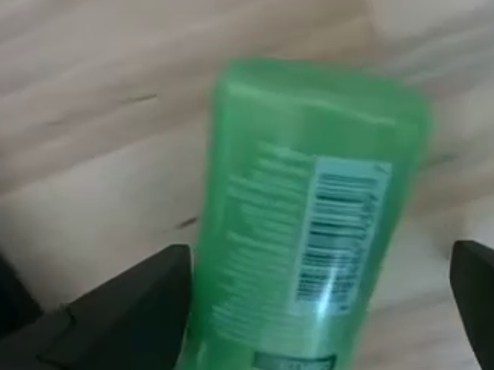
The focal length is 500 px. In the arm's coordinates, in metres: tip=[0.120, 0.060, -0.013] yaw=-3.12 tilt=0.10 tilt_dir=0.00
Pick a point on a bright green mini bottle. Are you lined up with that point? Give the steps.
Bright green mini bottle: pixel (302, 247)
Where the gripper would land: (327, 253)
Error right in the image ≈ -0.004 m
Error up in the image ≈ 0.012 m
Image right, in the arm's axes = (cos(yaw), sin(yaw)) = (cos(-3.12), sin(-3.12)) = (-1.000, -0.022)
Image up, in the arm's axes = (-sin(yaw), cos(yaw)) = (0.022, -1.000)
Move = error right · image right + error up · image up = -0.004 · (-1.000, -0.022) + 0.012 · (0.022, -1.000) = (0.004, -0.012) m
New position = tip + move = (0.120, 0.060) + (0.004, -0.012) = (0.124, 0.048) m
Length of the move = √(0.004² + (-0.012)²) = 0.013 m
Lined up (within 0.02 m)? 0.013 < 0.02, so yes
